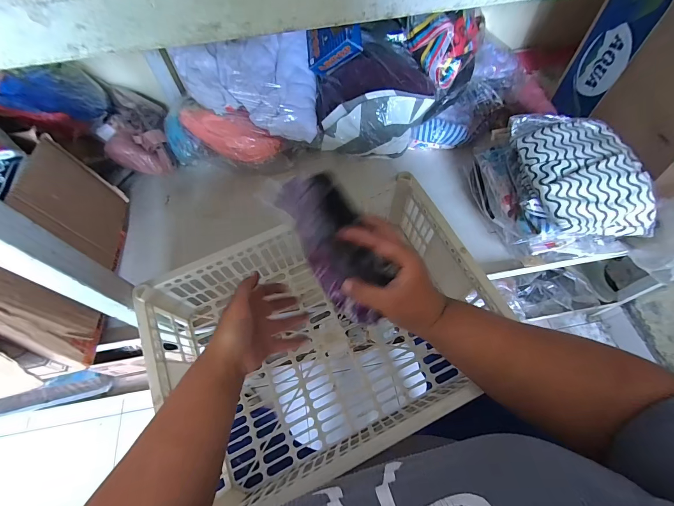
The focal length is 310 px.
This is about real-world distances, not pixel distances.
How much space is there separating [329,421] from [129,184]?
695 millimetres

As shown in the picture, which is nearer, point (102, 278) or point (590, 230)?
point (102, 278)

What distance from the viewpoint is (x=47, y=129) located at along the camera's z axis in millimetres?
601

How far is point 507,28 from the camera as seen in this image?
81.0 centimetres

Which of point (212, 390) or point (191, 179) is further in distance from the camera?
point (191, 179)

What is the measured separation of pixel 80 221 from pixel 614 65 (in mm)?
996

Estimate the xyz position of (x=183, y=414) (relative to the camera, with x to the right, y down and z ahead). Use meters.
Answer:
(-0.158, 0.166, 0.316)

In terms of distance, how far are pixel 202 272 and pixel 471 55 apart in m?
0.665

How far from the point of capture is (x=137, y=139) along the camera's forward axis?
0.668m

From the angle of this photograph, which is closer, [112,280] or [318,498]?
[318,498]

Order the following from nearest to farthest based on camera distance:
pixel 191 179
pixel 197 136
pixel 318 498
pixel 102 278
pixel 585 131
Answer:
pixel 318 498 → pixel 102 278 → pixel 585 131 → pixel 197 136 → pixel 191 179

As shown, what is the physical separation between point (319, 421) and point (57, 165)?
0.561 m

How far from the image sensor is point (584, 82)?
65.7cm

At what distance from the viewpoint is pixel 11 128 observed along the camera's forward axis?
23.46 inches

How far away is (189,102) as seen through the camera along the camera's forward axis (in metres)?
0.659

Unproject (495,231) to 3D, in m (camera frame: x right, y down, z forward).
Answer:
(0.318, -0.043, 0.615)

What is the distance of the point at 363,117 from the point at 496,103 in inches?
15.04

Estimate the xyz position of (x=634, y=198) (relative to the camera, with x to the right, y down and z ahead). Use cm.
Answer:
(46.8, -8.6, 48.2)

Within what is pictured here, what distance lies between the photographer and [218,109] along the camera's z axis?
0.623 m

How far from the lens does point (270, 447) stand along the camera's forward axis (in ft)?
1.446

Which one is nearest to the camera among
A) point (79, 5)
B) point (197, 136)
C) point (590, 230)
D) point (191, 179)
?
point (79, 5)

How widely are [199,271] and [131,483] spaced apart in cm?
24.2

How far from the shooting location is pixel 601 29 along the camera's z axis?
0.607 metres
